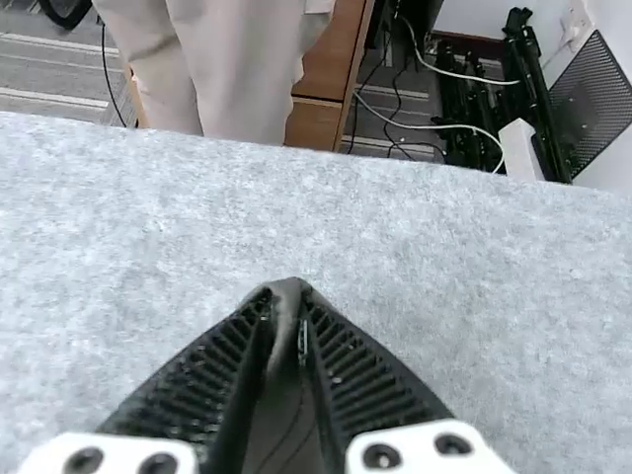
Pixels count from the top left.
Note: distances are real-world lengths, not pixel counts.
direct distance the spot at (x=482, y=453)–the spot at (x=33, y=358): 22 cm.
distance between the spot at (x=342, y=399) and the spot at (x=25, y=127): 29 cm.
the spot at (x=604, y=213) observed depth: 27 cm.
